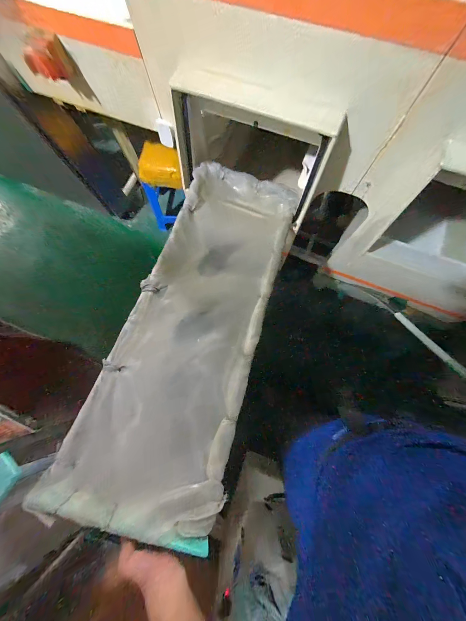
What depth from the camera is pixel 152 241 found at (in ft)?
5.604

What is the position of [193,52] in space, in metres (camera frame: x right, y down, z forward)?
(-0.086, -0.558, 0.467)

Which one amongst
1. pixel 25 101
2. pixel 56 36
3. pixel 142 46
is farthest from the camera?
pixel 25 101

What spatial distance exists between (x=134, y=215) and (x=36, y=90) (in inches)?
30.64

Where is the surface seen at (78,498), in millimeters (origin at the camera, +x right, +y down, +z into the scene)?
(-296, 359, 414)

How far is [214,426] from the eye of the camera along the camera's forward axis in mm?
509

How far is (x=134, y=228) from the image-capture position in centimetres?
163.2

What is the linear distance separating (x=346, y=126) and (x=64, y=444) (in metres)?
0.937

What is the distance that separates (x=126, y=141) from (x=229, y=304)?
49.20 inches

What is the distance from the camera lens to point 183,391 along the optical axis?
547mm

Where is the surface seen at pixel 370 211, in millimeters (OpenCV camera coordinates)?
(438, -315, 689)

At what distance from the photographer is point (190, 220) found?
2.180 ft

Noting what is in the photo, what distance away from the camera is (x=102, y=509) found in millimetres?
411

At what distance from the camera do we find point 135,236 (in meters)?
1.672

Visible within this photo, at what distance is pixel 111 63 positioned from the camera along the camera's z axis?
2.023 feet

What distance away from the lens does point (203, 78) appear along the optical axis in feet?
1.649

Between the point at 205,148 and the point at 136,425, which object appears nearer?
the point at 136,425

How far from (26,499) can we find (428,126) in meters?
1.037

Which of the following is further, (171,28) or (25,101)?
(25,101)

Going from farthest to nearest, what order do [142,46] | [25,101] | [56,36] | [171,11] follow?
1. [25,101]
2. [56,36]
3. [142,46]
4. [171,11]

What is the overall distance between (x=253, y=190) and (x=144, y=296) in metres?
0.505

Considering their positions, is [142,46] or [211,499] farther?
[142,46]

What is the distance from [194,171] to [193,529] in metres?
0.909
